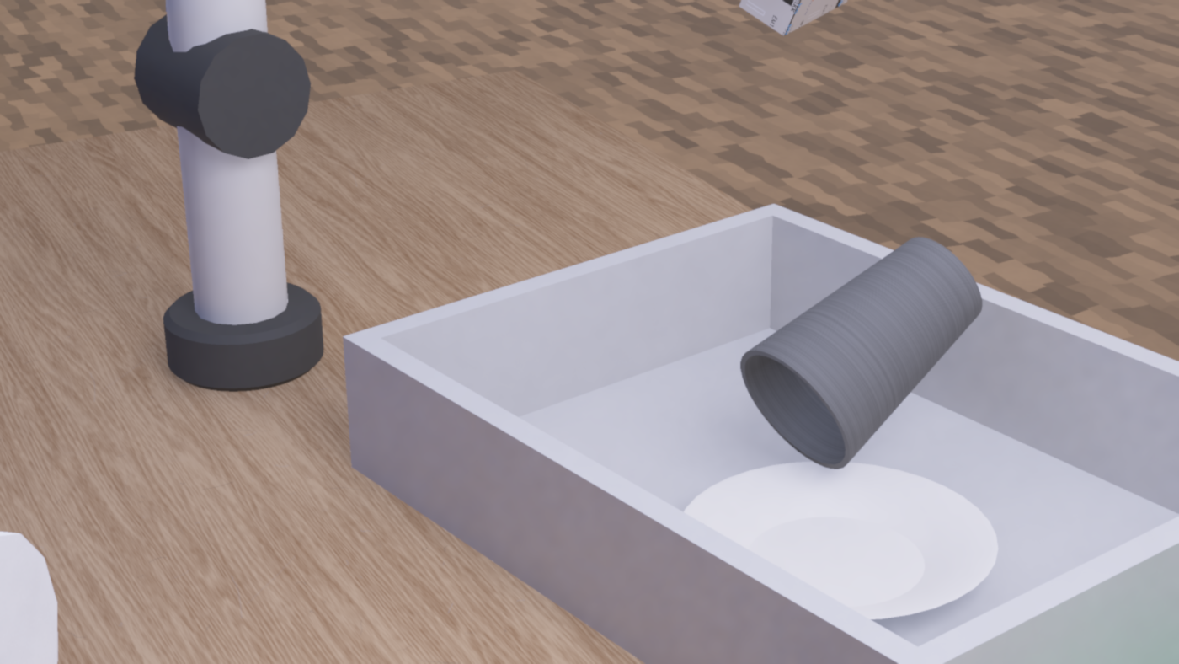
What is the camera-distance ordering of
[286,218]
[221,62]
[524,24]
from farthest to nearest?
1. [524,24]
2. [286,218]
3. [221,62]

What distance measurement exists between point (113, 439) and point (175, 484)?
6.8 cm

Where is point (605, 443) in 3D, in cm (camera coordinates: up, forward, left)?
(-5.9, 109.2, -0.8)

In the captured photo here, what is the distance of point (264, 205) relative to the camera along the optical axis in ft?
3.751

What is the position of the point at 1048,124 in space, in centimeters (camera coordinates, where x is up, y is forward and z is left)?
(41.4, 408.6, -91.5)

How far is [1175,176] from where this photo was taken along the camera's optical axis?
3.799 metres

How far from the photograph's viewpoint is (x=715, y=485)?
101.1cm

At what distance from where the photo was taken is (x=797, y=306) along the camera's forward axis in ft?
3.945

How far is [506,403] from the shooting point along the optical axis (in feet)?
3.653

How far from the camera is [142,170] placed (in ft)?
4.953

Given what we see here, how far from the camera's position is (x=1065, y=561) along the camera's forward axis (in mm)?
974

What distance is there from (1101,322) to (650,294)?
2.177 metres

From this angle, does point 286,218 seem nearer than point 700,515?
No

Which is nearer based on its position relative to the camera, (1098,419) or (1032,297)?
(1098,419)

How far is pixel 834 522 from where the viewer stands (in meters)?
1.003

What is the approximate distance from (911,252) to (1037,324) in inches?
3.30

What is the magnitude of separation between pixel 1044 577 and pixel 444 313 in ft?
1.096

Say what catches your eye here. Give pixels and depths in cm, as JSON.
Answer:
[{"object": "plate", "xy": [856, 532], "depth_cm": 99.3}]
